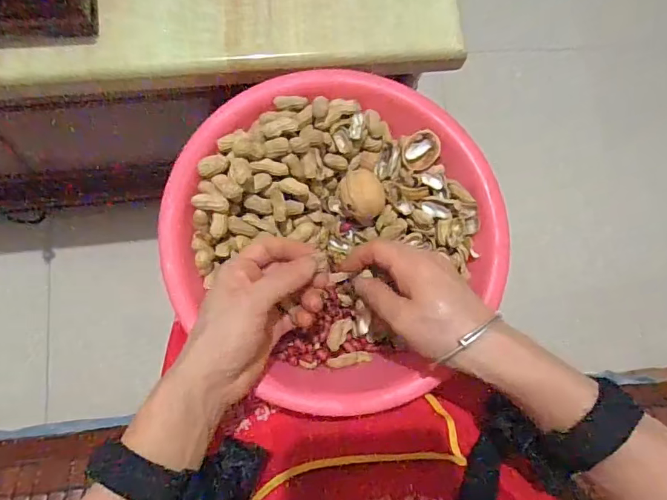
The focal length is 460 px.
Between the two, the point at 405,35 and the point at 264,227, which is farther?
the point at 405,35

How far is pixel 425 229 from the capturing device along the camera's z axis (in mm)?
384

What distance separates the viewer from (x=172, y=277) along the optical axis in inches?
13.48

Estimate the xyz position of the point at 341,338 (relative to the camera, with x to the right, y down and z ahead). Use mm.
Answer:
(6, 74, 385)

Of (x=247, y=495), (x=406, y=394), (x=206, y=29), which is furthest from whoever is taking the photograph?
(x=206, y=29)

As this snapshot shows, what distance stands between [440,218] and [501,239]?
0.05 meters

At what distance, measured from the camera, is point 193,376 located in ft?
0.89

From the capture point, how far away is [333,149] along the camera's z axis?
15.38 inches

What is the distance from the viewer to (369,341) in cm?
39.3

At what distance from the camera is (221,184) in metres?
0.36

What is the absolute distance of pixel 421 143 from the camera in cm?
39.4

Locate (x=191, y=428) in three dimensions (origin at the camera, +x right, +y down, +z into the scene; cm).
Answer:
(-8.4, 10.5, 27.0)

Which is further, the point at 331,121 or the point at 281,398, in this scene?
the point at 331,121

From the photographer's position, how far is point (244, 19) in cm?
47.3

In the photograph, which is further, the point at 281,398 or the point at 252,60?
the point at 252,60

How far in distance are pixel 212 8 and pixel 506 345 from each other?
42.8cm

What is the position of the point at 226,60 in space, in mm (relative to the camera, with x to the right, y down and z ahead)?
(-109, -193, 468)

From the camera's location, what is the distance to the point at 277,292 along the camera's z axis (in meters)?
0.30

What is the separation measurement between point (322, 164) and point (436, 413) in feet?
0.74

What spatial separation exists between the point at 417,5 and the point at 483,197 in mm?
246

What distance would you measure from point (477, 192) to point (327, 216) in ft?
0.42

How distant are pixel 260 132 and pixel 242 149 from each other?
0.071 ft

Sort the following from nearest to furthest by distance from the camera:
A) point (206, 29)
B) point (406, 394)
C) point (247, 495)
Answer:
1. point (247, 495)
2. point (406, 394)
3. point (206, 29)
